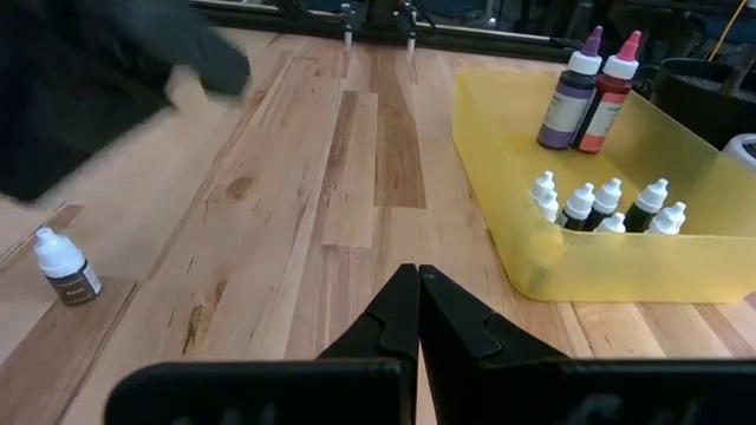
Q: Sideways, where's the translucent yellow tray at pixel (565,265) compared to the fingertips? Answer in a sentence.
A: With respect to the gripper tips, the lateral displacement of the translucent yellow tray is 3.9 inches right.
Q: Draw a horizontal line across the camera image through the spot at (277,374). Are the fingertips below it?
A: No.
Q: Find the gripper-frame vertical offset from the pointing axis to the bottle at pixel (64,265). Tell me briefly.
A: Move the gripper 1.5 inches down.
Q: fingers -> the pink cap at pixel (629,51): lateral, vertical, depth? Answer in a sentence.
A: For the tool tip to get to the pink cap at pixel (629,51), move it 9.0 inches right, 2.9 inches up and 11.9 inches forward.
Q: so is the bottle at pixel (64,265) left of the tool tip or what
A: yes
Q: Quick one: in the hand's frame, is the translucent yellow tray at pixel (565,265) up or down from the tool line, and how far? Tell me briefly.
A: It's 2.1 inches down.
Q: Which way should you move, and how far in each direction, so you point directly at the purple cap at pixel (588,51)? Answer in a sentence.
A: For the TCP to aim directly at the purple cap at pixel (588,51), the required in-plane correction is 7.3 inches right and 2.9 inches up.
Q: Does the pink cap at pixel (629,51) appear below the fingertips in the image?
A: No.
